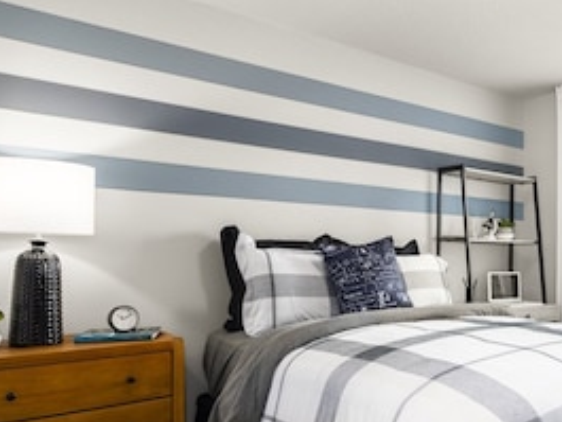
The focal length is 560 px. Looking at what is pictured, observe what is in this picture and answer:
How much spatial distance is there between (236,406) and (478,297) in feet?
7.89

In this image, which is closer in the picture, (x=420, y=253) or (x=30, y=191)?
(x=30, y=191)

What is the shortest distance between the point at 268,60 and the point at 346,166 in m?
0.74

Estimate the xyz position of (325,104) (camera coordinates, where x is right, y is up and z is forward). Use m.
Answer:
(0.30, 0.62, 3.46)

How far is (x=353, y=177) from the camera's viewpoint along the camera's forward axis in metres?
3.52

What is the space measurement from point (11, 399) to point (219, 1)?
205cm

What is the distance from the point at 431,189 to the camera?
12.6 ft

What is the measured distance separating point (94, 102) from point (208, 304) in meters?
1.06

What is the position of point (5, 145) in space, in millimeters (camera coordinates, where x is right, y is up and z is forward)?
(-1047, 245, 2690)

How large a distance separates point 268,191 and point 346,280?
2.45ft

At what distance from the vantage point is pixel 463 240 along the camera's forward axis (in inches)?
153

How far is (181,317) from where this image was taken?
295 centimetres

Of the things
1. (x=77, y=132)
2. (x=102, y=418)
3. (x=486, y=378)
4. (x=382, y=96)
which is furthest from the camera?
(x=382, y=96)

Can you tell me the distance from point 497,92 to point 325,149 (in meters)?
1.70

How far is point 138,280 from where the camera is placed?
9.42ft

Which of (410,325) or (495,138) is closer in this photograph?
(410,325)

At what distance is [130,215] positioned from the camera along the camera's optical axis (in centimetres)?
289

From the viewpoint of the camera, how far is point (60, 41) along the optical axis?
9.33 feet

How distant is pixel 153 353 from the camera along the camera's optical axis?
2.35 metres

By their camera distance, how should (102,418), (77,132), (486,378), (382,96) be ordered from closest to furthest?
(486,378)
(102,418)
(77,132)
(382,96)

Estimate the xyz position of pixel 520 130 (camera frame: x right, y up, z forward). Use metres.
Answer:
(1.95, 0.67, 4.30)

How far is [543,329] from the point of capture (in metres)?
2.06

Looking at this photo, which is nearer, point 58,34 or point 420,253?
point 58,34
